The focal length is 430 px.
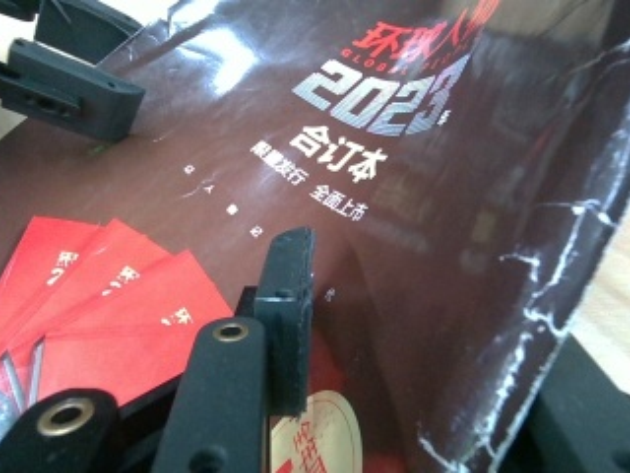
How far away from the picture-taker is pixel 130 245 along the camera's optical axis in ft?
0.43

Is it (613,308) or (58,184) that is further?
(58,184)

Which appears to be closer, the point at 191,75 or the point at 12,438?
the point at 12,438

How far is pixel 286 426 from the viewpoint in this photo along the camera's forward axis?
0.08 metres

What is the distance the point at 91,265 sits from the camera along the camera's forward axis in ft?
0.41

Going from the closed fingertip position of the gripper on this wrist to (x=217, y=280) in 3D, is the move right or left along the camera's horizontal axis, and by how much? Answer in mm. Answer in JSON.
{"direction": "left", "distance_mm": 37}

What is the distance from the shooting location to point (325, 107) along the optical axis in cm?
14.9

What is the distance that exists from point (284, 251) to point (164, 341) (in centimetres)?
4.2

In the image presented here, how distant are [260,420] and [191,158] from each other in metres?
0.12

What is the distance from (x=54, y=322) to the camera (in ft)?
0.37

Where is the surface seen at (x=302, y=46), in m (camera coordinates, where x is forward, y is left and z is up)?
(0.172, 0.005, 0.077)

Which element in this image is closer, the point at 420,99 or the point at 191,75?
the point at 420,99

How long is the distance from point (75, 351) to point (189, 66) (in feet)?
0.41

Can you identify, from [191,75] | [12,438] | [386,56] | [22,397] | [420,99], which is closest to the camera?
[12,438]

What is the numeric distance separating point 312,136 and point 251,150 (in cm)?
2.2

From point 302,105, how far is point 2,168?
124mm

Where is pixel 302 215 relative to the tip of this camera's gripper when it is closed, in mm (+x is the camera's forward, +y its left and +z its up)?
(6, 15, 12)

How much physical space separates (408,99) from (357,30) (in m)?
0.06

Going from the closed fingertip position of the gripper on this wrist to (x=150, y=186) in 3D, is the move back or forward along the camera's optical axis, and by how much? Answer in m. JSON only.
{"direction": "forward", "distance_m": 0.036}

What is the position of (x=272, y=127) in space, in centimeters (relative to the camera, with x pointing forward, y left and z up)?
(15.3, 1.5, 3.9)

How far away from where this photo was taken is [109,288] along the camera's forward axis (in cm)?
11.9

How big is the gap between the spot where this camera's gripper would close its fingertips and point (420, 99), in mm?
50

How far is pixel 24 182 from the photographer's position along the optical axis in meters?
0.17

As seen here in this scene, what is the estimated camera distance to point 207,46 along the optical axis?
0.18 metres

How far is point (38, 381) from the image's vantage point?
101 millimetres

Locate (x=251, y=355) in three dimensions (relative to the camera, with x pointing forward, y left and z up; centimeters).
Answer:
(6.1, 0.9, -1.7)

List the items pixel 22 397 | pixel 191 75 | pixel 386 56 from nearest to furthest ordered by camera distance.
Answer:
1. pixel 22 397
2. pixel 386 56
3. pixel 191 75
